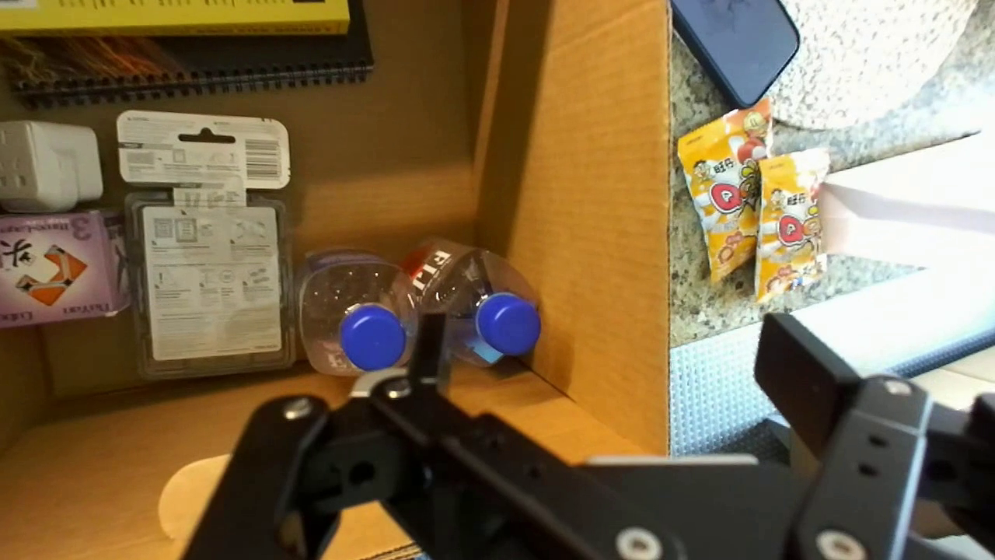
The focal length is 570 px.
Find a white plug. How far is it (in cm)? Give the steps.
Position in the image: (47, 164)
Endpoints: (51, 122), (51, 211)
Size in the image = 211 − 122 = 89 px
Physical size ≈ 5.0 cm
Depth = focal length × physical size / size in the image = 570 × 5.0 / 89 = 32.0 cm
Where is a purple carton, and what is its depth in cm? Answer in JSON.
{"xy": [58, 267], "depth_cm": 32.1}
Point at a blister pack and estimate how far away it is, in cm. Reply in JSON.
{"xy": [214, 273], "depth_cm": 38.7}
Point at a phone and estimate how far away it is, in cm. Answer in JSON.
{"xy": [738, 47], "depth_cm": 38.7}
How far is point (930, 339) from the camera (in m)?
1.983
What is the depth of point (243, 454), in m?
0.095
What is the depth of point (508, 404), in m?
0.336
